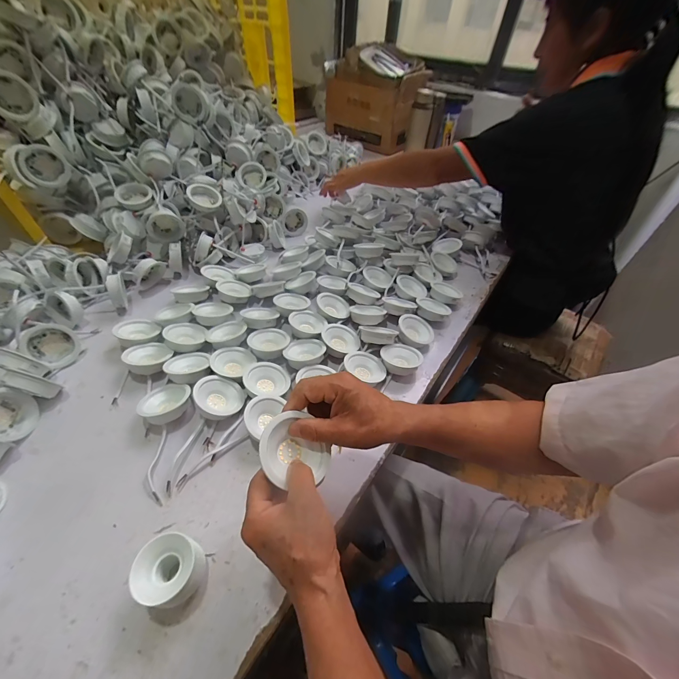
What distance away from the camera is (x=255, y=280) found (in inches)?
26.57

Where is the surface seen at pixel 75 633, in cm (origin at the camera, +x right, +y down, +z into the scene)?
(-25.8, 28.8, 30.2)

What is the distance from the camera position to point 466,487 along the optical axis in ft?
1.640

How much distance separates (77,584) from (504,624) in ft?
1.411

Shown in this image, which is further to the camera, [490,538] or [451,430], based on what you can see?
[490,538]

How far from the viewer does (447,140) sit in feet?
4.503

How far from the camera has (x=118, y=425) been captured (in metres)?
0.446

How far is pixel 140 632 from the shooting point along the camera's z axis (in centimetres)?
30.6

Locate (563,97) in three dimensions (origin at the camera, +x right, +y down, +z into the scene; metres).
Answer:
(0.435, -0.471, 0.599)

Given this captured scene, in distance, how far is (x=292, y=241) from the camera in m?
0.831

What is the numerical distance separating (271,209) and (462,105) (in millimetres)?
1032

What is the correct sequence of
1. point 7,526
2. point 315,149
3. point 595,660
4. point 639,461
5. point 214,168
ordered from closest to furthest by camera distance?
point 595,660
point 639,461
point 7,526
point 214,168
point 315,149

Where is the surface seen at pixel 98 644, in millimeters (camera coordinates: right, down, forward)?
(-233, 295, 298)

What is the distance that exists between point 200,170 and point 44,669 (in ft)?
2.762

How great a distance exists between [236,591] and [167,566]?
0.269 ft

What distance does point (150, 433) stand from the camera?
0.441m

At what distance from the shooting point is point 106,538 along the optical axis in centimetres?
35.6

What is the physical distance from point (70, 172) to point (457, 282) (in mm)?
857

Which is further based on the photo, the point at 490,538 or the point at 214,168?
the point at 214,168

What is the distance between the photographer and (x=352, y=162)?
1090 mm

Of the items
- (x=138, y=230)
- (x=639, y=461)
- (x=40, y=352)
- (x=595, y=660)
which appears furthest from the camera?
(x=138, y=230)

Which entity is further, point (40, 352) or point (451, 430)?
point (40, 352)

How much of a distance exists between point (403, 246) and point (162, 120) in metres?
0.659
